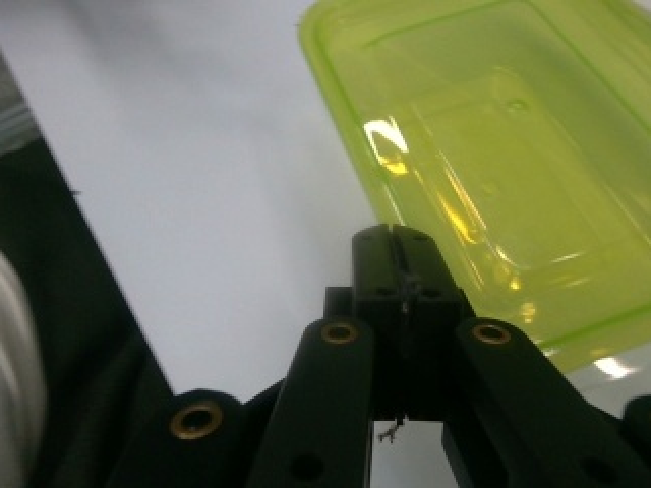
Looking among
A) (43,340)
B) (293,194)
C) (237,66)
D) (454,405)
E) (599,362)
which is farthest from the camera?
(237,66)

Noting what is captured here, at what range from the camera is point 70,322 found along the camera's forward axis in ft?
0.704

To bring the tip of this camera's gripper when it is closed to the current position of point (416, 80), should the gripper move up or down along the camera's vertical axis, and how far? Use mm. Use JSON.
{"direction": "up", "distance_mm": 81}

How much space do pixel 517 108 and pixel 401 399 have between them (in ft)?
0.521

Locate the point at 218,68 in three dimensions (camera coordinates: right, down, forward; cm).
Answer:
(-5.5, -9.1, 23.0)

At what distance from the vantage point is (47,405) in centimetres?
20.1

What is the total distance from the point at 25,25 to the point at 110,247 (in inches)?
7.08

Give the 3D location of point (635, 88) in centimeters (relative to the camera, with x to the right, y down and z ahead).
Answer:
(13.6, -6.8, 18.6)

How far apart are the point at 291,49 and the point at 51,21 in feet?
0.500

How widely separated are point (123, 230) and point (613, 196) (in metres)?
0.198

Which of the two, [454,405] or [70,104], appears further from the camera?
[70,104]

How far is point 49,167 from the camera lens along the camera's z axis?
272 millimetres

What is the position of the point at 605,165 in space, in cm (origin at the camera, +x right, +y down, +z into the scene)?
(11.3, -3.2, 17.2)

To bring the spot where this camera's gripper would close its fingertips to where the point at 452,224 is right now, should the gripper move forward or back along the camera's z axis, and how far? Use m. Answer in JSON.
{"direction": "forward", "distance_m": 0.055}

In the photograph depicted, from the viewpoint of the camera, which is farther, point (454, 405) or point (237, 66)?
point (237, 66)

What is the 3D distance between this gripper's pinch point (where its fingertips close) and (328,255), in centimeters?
6.0

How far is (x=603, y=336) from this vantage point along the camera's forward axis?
0.142 meters

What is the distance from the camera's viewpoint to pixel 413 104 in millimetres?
193

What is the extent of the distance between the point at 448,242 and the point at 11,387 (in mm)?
190

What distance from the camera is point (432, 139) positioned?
0.608 feet

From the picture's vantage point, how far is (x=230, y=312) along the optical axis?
0.540ft

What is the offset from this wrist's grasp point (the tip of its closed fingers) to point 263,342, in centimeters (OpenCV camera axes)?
(-3.6, 2.8, 4.5)

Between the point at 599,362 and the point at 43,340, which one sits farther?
the point at 43,340

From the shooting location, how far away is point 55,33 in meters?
0.261

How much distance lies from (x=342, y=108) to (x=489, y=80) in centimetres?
7.0

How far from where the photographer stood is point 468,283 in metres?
0.156

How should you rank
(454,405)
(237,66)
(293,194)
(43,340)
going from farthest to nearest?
1. (237,66)
2. (43,340)
3. (293,194)
4. (454,405)
